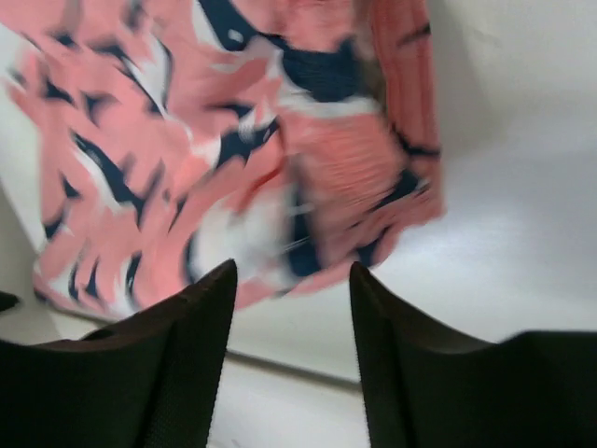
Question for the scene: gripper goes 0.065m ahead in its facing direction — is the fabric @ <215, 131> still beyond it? yes
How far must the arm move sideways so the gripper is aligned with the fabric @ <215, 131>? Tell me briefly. 0.059m left to line up with the fabric @ <215, 131>.
